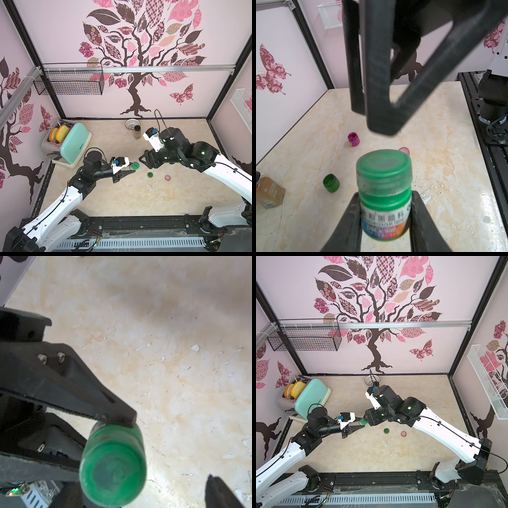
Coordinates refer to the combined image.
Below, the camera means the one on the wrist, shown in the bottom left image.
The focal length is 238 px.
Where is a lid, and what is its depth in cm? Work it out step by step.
Pixel: (112, 471)
Edge pixels: (80, 463), (146, 467)
Size in the image = sqrt((146 - 80)**2 + (467 - 463)**2) = 66 px
Actual size ~ 3.3 cm
Depth = focal length * actual size / size in the image = 238 * 3.3 / 66 = 11.9 cm
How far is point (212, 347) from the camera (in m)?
0.375
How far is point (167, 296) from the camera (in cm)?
42.2
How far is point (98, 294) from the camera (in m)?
0.480
